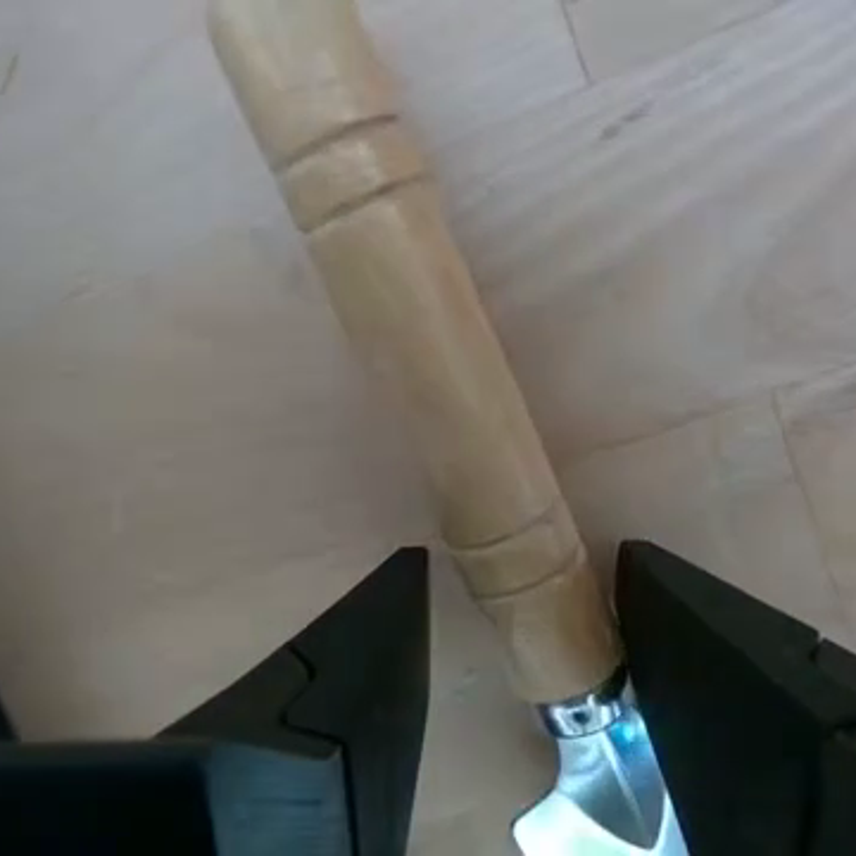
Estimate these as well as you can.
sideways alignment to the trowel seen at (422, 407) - 1.3 cm left
